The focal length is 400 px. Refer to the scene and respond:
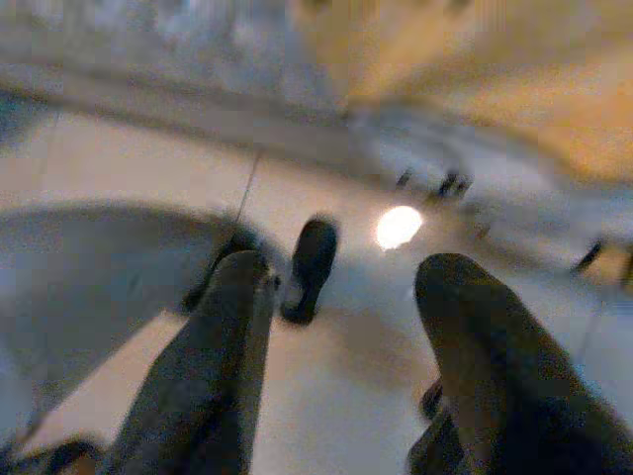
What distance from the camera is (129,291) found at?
0.233 metres

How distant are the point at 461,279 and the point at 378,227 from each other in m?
0.565

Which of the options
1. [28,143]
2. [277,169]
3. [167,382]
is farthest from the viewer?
[28,143]

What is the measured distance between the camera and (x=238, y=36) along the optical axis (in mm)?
251

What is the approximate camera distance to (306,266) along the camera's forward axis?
2.062ft

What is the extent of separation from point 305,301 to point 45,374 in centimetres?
45.8

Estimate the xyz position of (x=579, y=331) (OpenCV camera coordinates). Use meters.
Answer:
(0.376, 0.135, 0.571)

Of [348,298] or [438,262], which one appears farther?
[348,298]

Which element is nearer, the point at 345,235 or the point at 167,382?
the point at 167,382

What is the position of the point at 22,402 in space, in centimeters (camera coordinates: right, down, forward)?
(-13.1, 7.3, 17.9)

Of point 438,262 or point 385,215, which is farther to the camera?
point 385,215

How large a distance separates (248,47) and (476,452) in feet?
0.851

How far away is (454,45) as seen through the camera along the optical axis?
0.135 meters

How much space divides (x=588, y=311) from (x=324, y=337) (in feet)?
1.283

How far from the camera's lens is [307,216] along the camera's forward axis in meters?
0.685

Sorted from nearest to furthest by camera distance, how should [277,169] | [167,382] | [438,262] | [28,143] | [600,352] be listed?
1. [167,382]
2. [438,262]
3. [600,352]
4. [277,169]
5. [28,143]

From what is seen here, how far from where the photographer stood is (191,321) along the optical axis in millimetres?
71

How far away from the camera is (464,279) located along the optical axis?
0.086 m

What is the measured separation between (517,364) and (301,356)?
64.4 cm

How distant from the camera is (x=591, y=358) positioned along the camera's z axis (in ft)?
1.854

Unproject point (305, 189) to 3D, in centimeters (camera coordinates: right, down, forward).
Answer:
(-1.8, -8.0, 68.3)

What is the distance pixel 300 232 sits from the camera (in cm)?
68.7

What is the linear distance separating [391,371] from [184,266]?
1.478 ft
